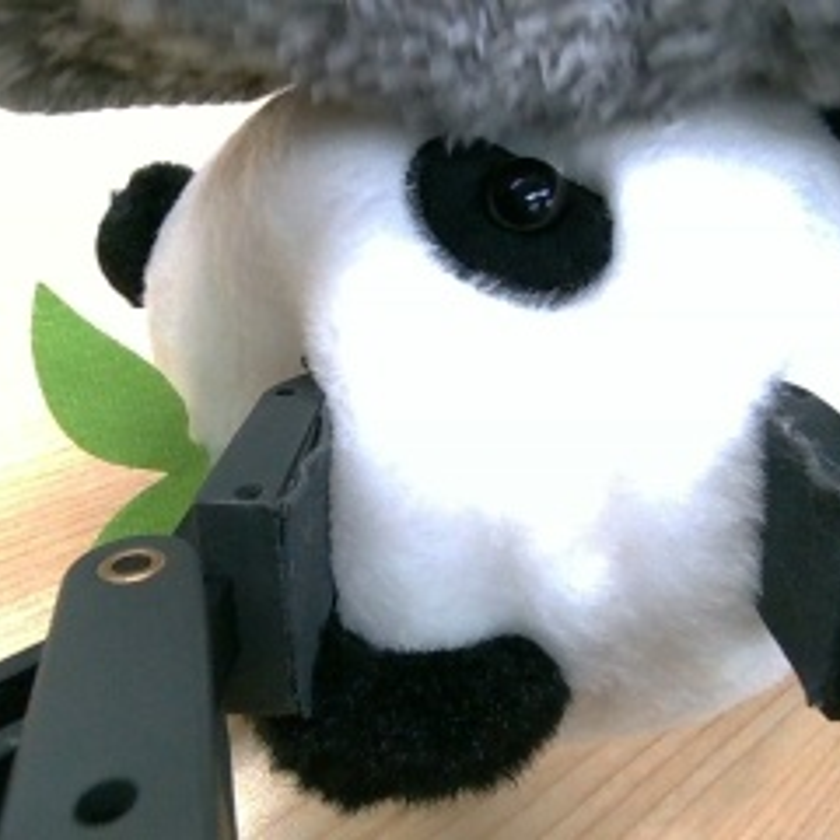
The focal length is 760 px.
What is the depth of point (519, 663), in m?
0.08
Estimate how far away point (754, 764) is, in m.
0.15
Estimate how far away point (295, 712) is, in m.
0.07
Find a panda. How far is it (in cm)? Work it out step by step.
Location: (551, 299)
Edges: (647, 124), (647, 726)
Size in pixels = 726 - 124 = 602 px
Physical size ≈ 6.6 cm
Distance from the camera = focal length * physical size / size in pixels = 760 * 6.6 / 602 = 8.3 cm
